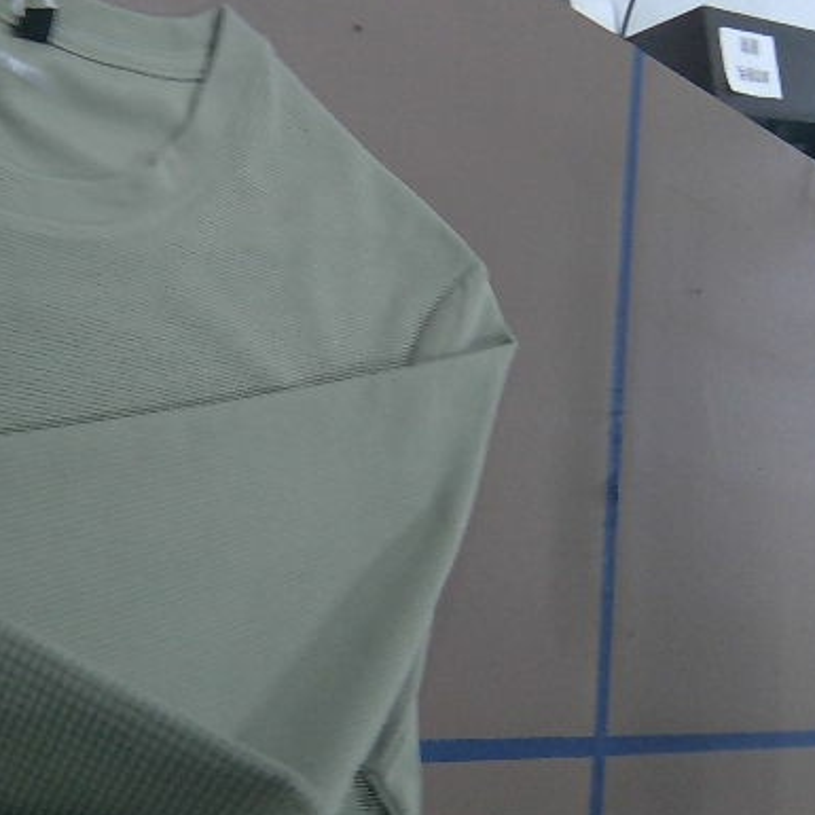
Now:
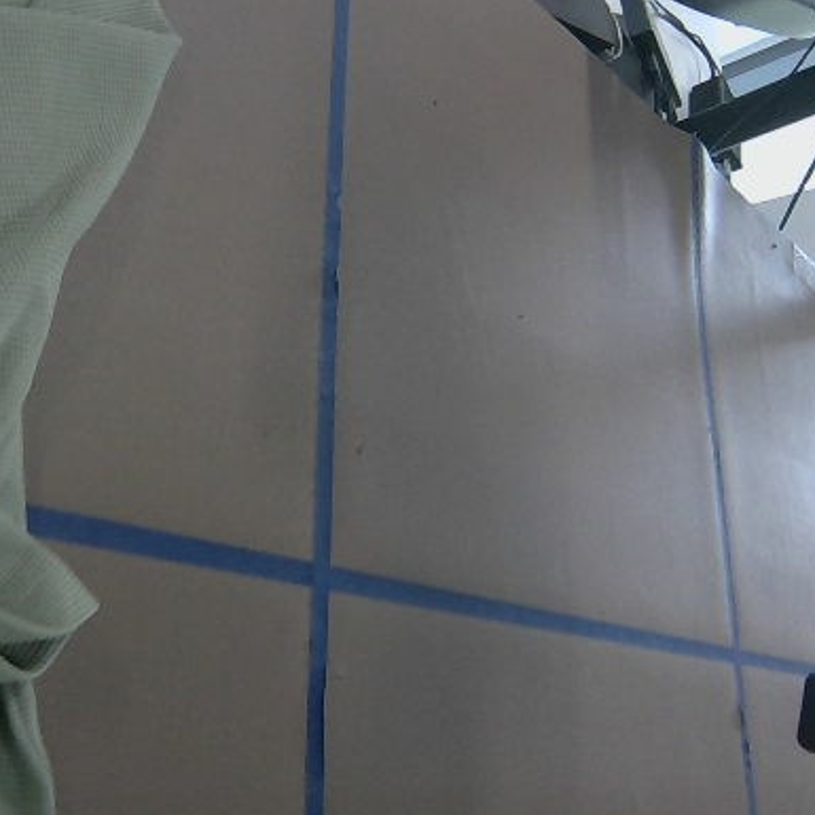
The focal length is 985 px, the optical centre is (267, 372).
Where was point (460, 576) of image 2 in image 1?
[701, 717]
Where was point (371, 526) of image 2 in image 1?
[638, 693]
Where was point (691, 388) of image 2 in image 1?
out of view
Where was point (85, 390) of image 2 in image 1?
[450, 641]
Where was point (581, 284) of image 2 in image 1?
[814, 422]
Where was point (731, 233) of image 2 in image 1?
out of view
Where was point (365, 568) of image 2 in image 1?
[632, 728]
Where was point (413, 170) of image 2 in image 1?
[679, 366]
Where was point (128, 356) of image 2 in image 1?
[476, 607]
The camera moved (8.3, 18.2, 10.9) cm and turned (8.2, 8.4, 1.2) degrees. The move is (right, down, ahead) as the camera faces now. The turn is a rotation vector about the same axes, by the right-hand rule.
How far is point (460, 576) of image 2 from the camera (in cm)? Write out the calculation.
Match in image 1: (701, 717)
Lens distortion: small
Without the rotation = (701, 717) rotated by (-8.2, -8.4, -1.2) degrees = (567, 853)
Parallax in y = 853 - 576 = 277 px
Pixels from centre = 853 - 372 = 481 px
Depth = (focal length * move down - pixels from centre * move ahead) / parallax = (985 * 18.2 - 481 * 10.9) / 277 = (17927 - 5242.9) / 277 = 12684.1 / 277 = 45.8 cm
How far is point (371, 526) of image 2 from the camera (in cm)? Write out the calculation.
Match in image 1: (638, 693)
Lens distortion: small
Without the rotation = (638, 693) rotated by (-8.2, -8.4, -1.2) degrees = (505, 833)
Parallax in y = 833 - 526 = 307 px
Pixels from centre = 833 - 372 = 461 px
Depth = (focal length * move down - pixels from centre * move ahead) / parallax = (985 * 18.2 - 461 * 10.9) / 307 = (17927 - 5024.9) / 307 = 12902.1 / 307 = 42.0 cm
